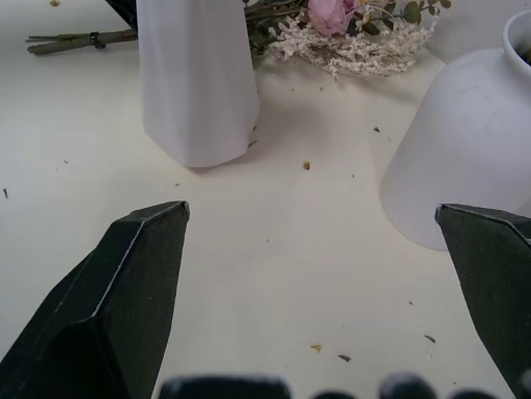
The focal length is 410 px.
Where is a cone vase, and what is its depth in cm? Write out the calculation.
Position in the image: (192, 50)
Endpoints: (139, 48), (248, 41)
Span in pixels = sqrt((248 - 139)**2 + (48 - 41)**2) = 109 px
Actual span ~ 5.9 cm
Depth = focal length * actual span / span in pixels = 410 * 5.9 / 109 = 22.2 cm
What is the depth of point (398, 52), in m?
0.361
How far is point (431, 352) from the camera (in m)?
0.240
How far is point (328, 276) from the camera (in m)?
0.260
